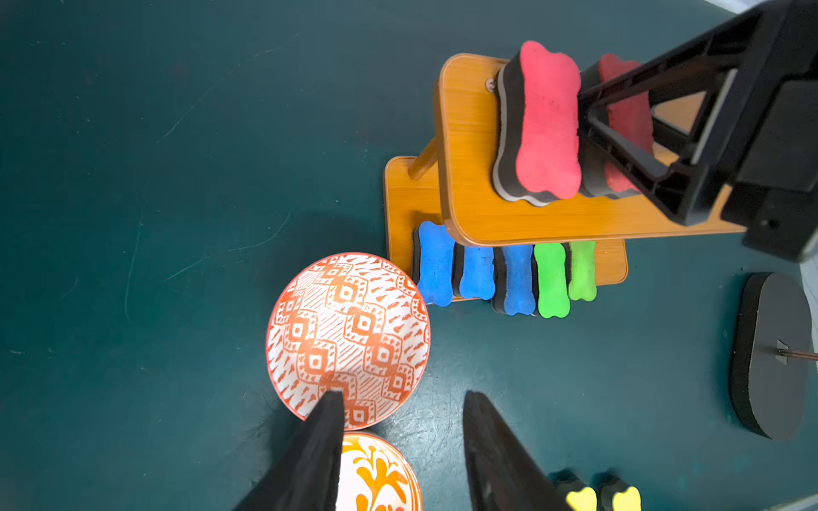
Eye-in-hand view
how far to strafe and how far to raise or lower to aim at the patterned bowl near (376, 481)
I need it in m. Answer: Move 0.020 m left and 0.146 m down to align with the patterned bowl near (376, 481).
Measured only along the gripper's pointing direction, how far away from the fingertips is the round orange-and-white diamond-patterned bowl near (347, 332), in m? Answer: Roughly 0.128 m ahead of the tips.
What side-to-side motion aligns the claw with the round orange-and-white diamond-patterned bowl near (347, 332), in m? Answer: Something like 0.049 m left.
Still short of the patterned bowl near (376, 481) after the jaws advance 0.02 m straight ahead? (Y/N) Answer: Y
